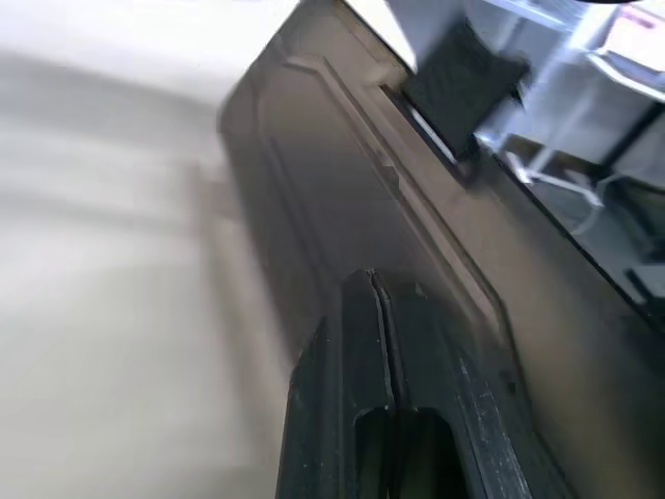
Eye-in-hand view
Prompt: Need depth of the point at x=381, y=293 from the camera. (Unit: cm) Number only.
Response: 7.8

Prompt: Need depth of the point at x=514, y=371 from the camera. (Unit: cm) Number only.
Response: 8.9

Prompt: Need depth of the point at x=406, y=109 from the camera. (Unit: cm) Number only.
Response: 13.4

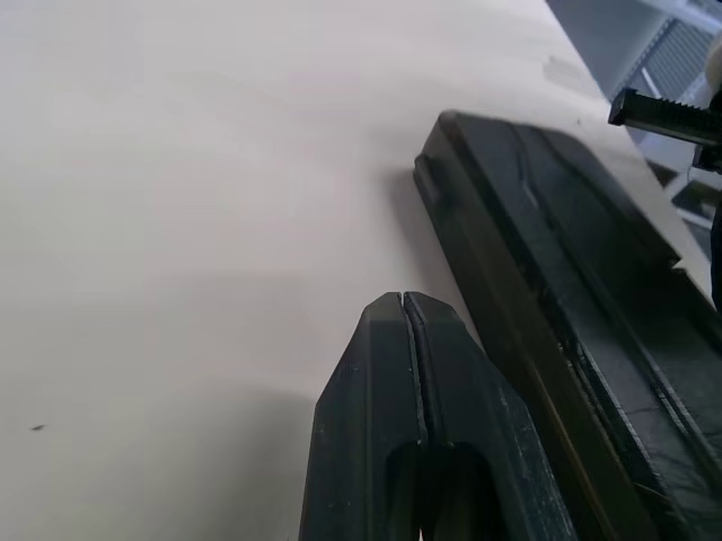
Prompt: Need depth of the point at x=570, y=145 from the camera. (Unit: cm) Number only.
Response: 18.5

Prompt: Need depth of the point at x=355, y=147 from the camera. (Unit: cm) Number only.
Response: 18.0

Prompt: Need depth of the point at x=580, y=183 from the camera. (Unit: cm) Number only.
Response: 16.5

